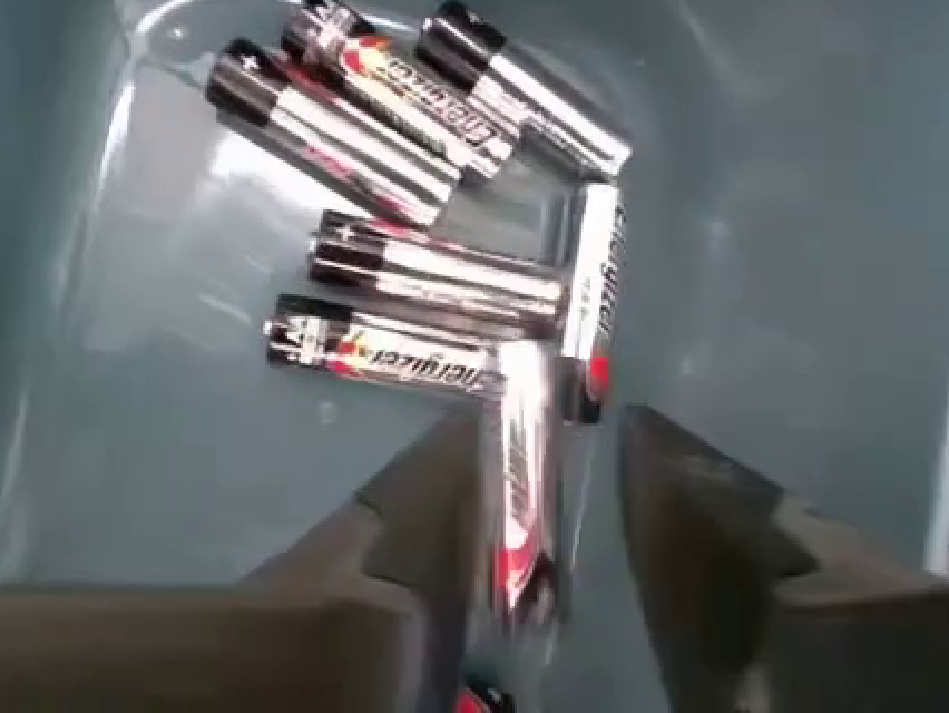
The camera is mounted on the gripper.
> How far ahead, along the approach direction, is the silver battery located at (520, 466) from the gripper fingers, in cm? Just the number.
2.7
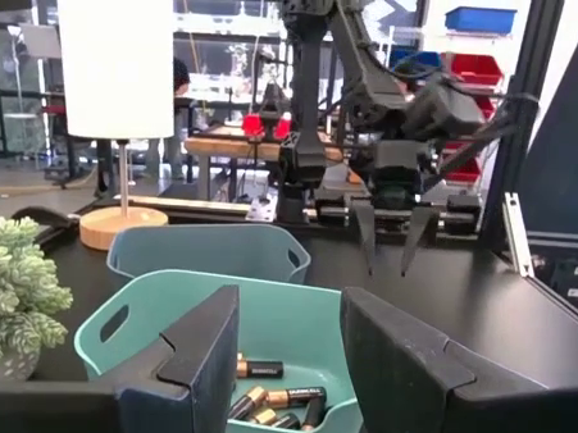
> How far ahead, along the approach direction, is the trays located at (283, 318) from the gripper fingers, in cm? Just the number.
24.4
